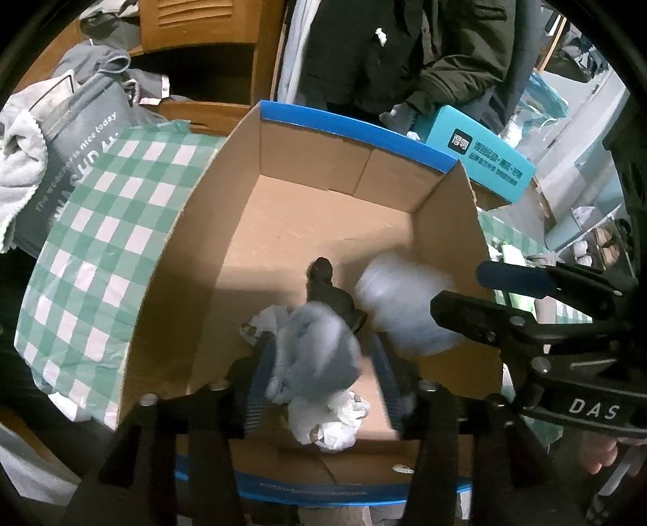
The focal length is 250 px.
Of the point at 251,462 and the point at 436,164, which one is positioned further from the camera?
the point at 436,164

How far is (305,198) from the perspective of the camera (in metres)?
0.295

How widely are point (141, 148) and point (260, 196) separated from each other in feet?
0.762

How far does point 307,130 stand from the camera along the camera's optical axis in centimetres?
22.9

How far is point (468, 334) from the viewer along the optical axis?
0.317ft

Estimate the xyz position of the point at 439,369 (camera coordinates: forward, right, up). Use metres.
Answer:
(0.195, 0.107, -0.087)

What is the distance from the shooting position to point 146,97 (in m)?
0.502

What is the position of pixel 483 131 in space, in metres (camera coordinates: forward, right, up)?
(0.396, 0.357, 0.314)

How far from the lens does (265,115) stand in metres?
0.217

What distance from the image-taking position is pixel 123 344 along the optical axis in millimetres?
191

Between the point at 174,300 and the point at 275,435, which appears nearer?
the point at 174,300

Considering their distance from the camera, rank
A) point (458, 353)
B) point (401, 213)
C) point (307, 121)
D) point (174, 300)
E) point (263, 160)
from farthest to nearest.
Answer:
point (401, 213) > point (263, 160) > point (307, 121) > point (458, 353) > point (174, 300)

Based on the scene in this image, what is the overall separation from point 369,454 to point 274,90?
0.802 metres

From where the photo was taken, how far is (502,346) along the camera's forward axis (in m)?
0.077

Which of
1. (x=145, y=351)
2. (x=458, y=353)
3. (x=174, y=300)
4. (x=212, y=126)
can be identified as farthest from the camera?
(x=212, y=126)

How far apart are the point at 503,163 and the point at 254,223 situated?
1.927 feet

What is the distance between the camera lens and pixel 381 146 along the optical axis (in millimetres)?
231

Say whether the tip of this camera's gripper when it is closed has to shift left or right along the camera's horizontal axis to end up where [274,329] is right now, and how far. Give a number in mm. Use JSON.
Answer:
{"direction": "left", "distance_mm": 38}

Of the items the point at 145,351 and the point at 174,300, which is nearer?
the point at 145,351

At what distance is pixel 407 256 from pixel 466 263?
0.328ft

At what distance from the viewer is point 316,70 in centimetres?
38.8

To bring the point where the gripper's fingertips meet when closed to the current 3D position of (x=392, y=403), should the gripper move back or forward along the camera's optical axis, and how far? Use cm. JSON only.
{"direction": "back", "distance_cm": 5.3}

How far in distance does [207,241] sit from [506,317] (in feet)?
0.679

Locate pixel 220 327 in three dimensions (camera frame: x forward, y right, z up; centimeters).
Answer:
(21.5, -9.5, -5.1)

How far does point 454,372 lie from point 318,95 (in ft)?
1.753

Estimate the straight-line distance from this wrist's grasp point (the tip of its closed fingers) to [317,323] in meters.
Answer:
0.035

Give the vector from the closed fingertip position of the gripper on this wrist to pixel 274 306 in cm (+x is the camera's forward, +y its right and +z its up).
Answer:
(8.5, -4.2, 0.5)
